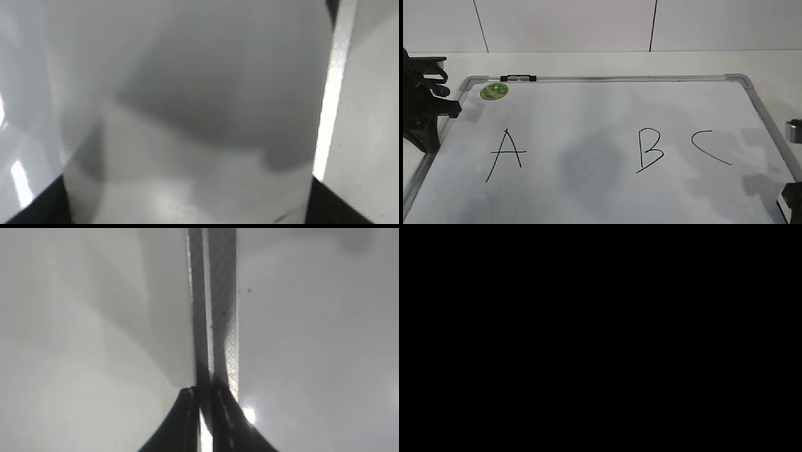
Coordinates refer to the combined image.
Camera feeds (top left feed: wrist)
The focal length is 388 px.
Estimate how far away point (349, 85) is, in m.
0.133
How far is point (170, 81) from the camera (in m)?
0.088
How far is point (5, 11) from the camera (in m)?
0.122
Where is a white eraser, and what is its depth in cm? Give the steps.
Pixel: (187, 92)
Endpoints: (65, 139), (315, 139)
Span in the image = 315 − 65 = 250 px
Real span ≈ 6.0 cm
Depth = focal length × real span / span in the image = 388 × 6.0 / 250 = 9.3 cm
